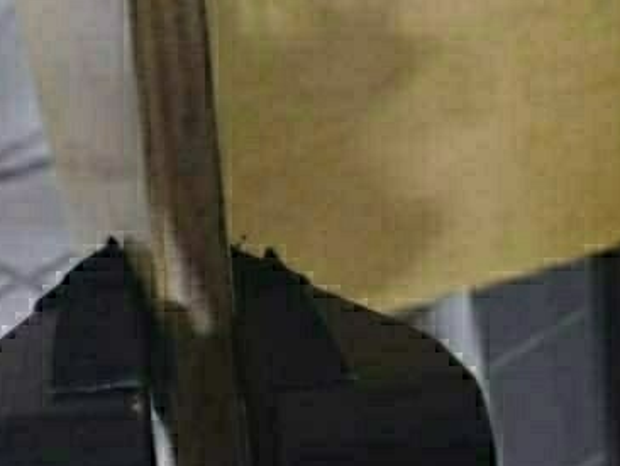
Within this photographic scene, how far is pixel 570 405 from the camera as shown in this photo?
1.435 metres

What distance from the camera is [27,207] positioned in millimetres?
958

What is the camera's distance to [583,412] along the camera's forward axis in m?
1.448

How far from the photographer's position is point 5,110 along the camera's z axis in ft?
2.994

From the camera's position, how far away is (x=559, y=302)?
133.5cm

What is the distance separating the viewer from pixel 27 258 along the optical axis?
97.9cm

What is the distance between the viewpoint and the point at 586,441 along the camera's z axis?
1.476m

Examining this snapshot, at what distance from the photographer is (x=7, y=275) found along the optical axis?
97.5 centimetres

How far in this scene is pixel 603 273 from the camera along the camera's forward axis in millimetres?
1328
